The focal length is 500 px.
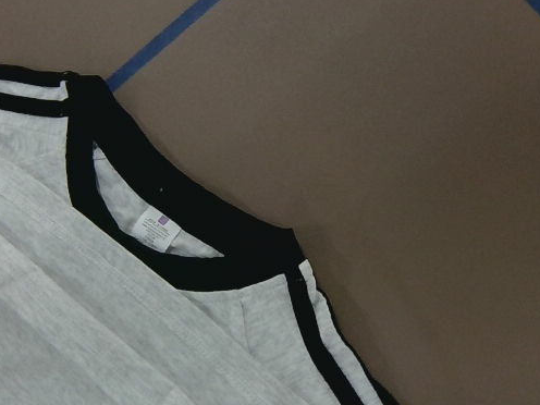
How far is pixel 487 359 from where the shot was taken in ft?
0.93

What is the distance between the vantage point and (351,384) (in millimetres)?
292

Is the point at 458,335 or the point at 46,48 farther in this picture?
the point at 46,48

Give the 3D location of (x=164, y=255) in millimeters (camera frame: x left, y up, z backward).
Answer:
(65, -33, -314)

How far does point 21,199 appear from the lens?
12.76 inches

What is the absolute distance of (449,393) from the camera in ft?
0.93

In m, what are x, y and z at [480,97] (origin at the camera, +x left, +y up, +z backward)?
(-0.123, 0.062, -0.292)

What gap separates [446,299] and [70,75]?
274 mm

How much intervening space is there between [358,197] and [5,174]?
0.22 metres

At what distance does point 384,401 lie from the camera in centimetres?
28.8

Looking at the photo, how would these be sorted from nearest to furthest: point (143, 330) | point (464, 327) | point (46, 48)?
point (464, 327), point (143, 330), point (46, 48)

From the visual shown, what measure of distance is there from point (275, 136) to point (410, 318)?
13.4 centimetres

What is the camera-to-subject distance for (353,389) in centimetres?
29.2

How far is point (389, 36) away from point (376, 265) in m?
0.14

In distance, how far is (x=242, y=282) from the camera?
30.7cm

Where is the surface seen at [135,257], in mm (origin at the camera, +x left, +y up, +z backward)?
(84, -34, -316)

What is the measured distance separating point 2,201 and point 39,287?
6.0 cm

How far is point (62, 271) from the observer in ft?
1.05

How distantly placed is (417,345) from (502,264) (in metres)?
0.07

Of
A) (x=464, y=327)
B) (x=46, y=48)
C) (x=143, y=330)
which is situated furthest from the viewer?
(x=46, y=48)

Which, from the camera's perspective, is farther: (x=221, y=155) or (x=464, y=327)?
(x=221, y=155)

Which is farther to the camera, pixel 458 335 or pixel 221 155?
pixel 221 155

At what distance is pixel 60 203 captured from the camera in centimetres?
32.3
